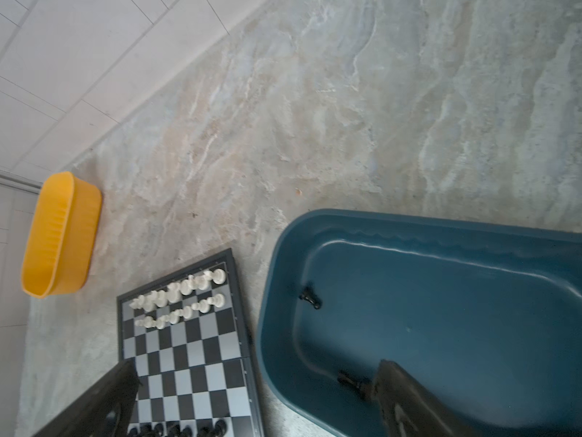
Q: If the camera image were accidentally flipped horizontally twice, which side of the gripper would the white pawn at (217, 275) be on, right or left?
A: Left.
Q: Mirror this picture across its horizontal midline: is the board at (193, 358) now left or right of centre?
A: Left.
